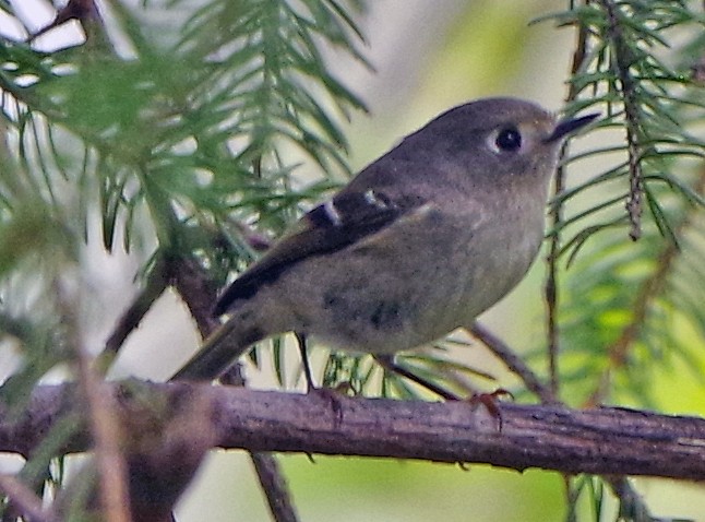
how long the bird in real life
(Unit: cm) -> 9.6 centimeters.
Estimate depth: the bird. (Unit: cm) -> 35.1 centimeters from the camera.
